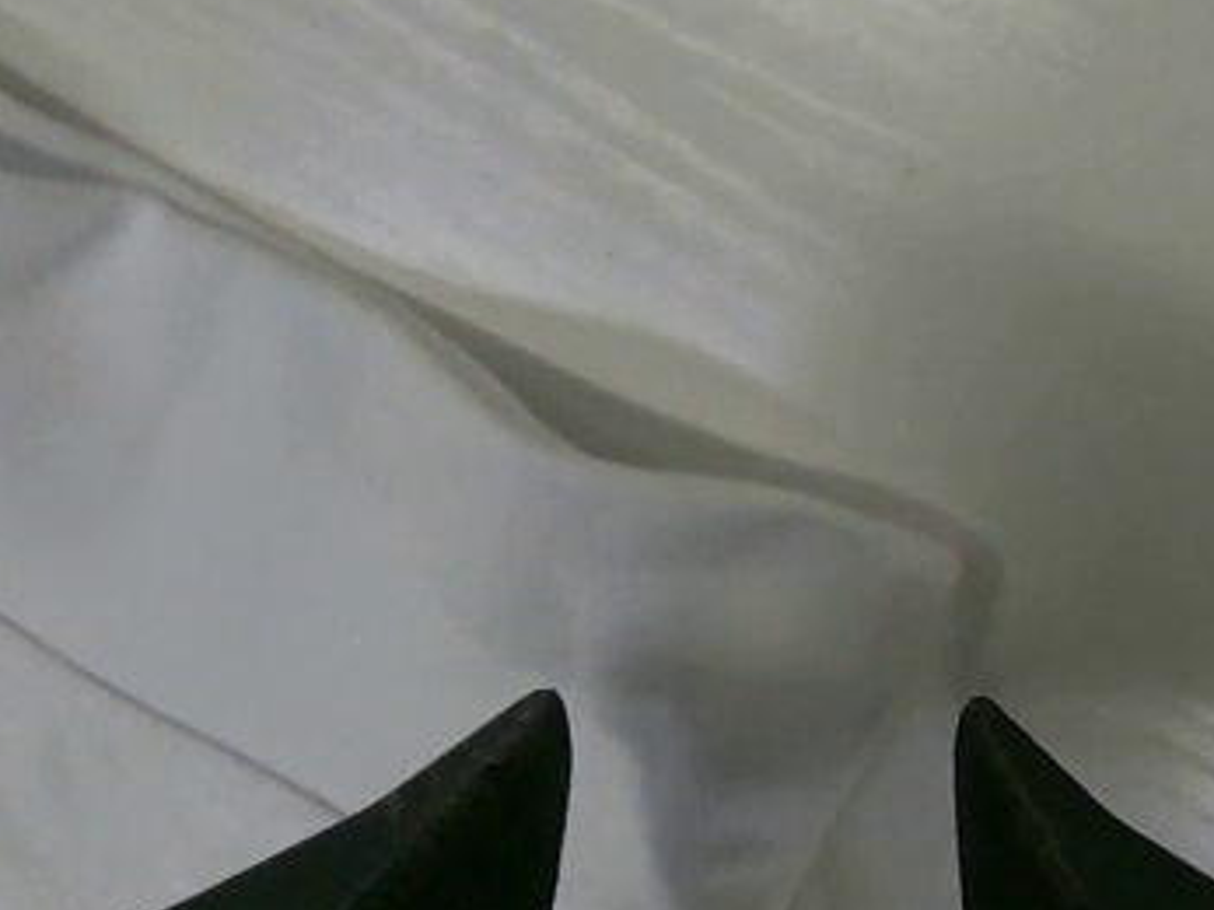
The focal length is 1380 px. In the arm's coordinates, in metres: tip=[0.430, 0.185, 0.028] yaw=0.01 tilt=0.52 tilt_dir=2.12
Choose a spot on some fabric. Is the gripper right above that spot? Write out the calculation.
Fabric: at (75, 509)
Spot straight below the gripper: (787, 680)
Offset right in the picture ≈ -0.097 m
Offset up in the picture ≈ 0.010 m
Picture right, in the arm's axes = (cos(yaw), sin(yaw)) = (cos(0.01), sin(0.01)) = (1.000, 0.010)
Picture up, in the arm's axes = (-sin(yaw), cos(yaw)) = (-0.010, 1.000)
Move = offset right × picture right + offset up × picture up = -0.097 × (1.000, 0.010) + 0.010 × (-0.010, 1.000) = (-0.097, 0.009) m
Target = tip + move = (0.430, 0.185) + (-0.097, 0.009) = (0.333, 0.194) m
Distance to move = √((-0.097)² + 0.009²) = 0.097 m
Lined up (within 0.02 m)? 0.097 ≥ 0.02, so no
